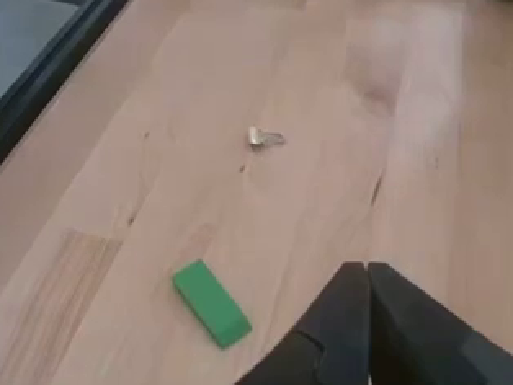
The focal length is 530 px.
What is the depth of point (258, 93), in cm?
38.8
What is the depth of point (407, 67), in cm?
42.5
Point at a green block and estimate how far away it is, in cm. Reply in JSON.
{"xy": [209, 304], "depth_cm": 28.2}
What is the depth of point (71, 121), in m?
0.355
